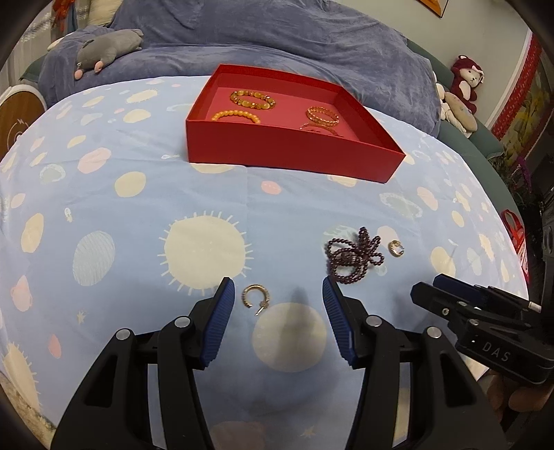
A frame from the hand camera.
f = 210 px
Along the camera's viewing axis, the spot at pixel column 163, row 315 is 4.5 in out.
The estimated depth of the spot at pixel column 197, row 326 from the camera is 3.0 in.
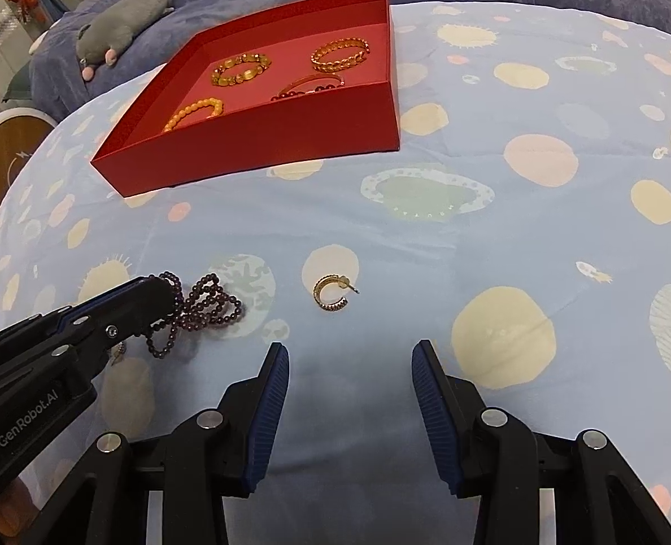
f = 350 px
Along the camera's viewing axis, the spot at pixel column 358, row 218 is 7.3 in out.
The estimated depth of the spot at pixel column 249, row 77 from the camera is 12.3 in.
